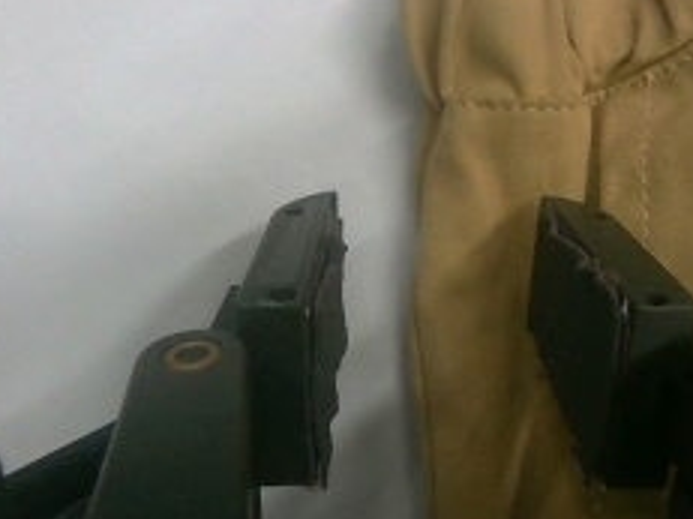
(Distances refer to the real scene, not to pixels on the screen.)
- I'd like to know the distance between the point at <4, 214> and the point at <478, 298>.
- 8.1 cm.
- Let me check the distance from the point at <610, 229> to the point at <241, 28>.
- 8.0 cm.
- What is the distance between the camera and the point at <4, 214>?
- 11.4 cm.
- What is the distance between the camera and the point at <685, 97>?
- 10.2 cm.
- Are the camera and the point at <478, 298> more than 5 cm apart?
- Yes.
